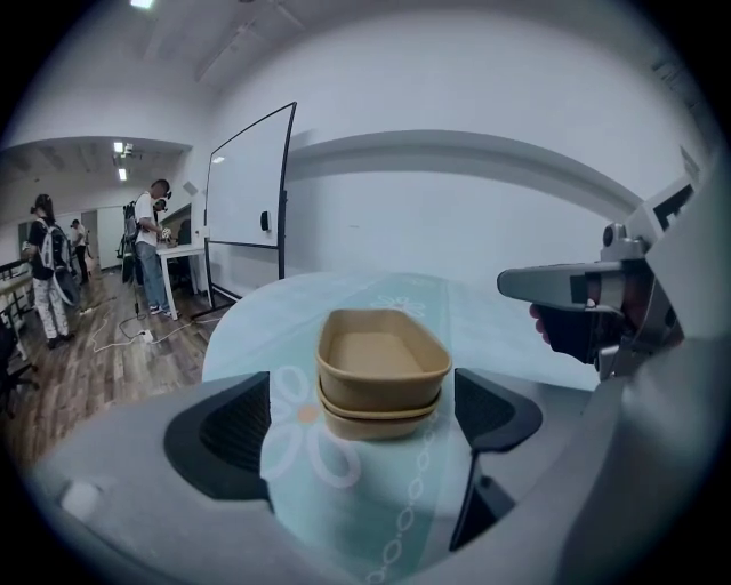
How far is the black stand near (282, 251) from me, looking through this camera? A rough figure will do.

around 93 centimetres

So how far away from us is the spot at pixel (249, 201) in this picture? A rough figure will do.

around 96 centimetres

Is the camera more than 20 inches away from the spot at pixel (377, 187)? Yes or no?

yes

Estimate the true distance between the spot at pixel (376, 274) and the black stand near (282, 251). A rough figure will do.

around 56 centimetres

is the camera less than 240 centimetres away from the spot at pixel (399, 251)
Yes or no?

yes

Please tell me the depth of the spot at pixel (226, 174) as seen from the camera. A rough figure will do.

around 103 centimetres

